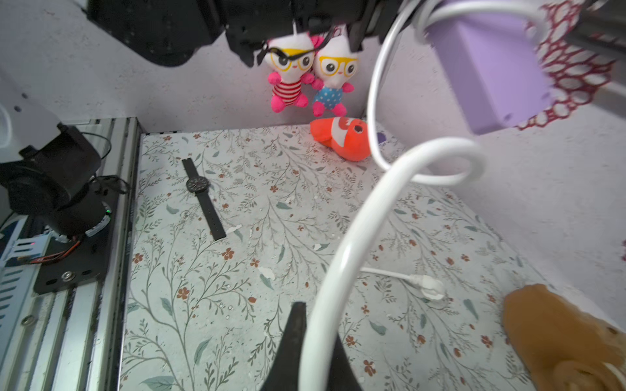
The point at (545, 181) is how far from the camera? About 45.2 centimeters from the camera.
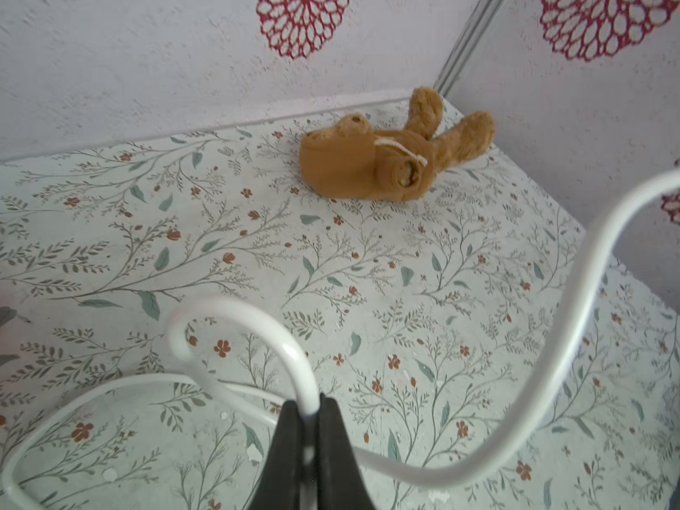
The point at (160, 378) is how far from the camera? About 25.8 centimeters from the camera.
